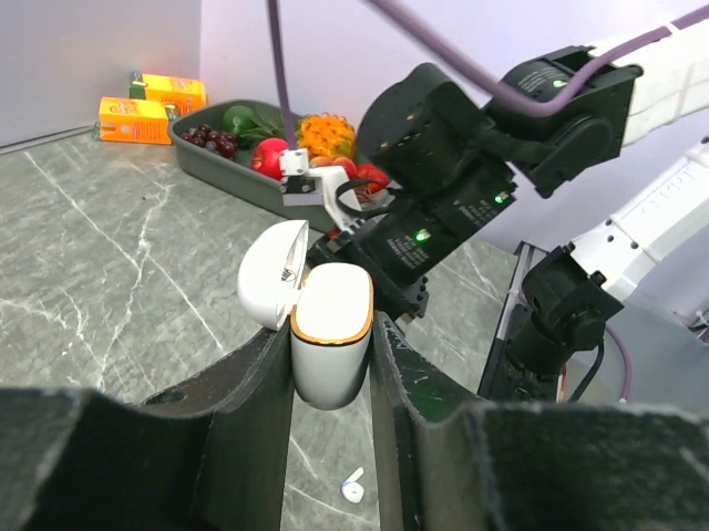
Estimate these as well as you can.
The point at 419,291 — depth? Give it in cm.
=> 35.0
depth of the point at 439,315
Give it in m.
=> 0.562
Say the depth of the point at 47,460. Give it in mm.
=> 32
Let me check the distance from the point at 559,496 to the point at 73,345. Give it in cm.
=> 47.1
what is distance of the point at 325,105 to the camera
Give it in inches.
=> 31.5
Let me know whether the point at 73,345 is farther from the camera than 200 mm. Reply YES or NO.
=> YES.
